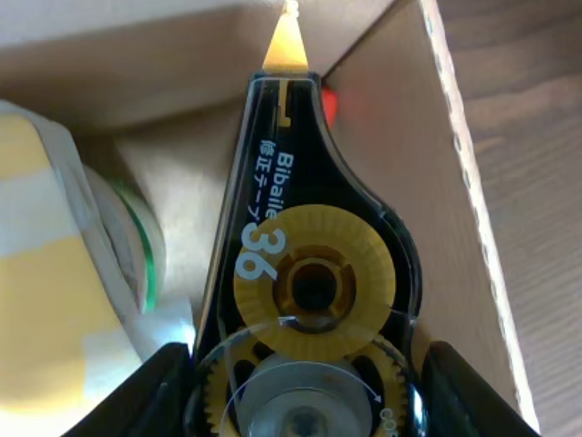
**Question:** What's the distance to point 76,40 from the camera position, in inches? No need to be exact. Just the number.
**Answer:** 4

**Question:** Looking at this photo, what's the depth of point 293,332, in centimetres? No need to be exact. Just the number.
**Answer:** 8

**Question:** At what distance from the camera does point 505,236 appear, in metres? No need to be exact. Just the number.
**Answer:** 0.23

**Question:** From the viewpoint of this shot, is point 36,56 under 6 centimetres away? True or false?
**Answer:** False.

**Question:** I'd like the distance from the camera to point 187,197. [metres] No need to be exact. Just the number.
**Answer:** 0.20

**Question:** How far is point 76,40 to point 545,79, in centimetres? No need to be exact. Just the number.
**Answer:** 22

